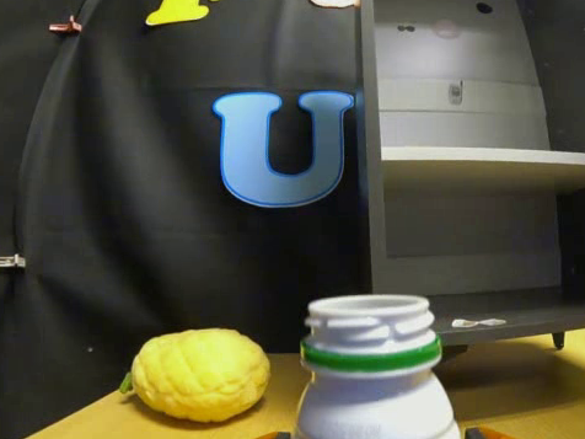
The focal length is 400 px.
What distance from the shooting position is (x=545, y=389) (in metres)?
0.416

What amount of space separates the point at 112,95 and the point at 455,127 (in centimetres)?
81.8

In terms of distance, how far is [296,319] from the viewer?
817 mm

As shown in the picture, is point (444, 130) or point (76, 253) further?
point (76, 253)

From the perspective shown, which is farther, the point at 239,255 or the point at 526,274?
the point at 239,255

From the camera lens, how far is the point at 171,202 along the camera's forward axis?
2.844 feet

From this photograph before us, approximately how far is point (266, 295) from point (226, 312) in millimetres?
100

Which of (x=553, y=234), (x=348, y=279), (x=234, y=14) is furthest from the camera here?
(x=234, y=14)

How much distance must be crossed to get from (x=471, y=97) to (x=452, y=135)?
0.328ft

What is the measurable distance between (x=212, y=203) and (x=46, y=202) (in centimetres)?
45.3

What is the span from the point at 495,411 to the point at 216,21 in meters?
1.134

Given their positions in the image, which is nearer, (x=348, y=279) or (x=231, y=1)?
(x=348, y=279)

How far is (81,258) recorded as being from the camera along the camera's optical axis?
0.851 metres

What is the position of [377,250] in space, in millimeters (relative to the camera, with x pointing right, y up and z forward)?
(80, -33, 364)

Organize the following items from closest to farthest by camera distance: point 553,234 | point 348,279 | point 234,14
point 553,234
point 348,279
point 234,14

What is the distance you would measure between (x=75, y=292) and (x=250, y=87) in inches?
26.98

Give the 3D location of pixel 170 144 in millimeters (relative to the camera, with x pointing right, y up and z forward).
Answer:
(-293, 201, 887)

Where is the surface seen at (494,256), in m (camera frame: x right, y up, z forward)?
(0.346, -0.069, 0.609)

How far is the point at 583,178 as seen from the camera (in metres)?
0.424

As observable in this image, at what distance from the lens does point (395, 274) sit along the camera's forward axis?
0.639 metres

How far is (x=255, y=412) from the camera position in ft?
1.570

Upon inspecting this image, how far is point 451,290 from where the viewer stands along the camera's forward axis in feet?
2.025

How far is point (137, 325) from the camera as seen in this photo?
0.841m
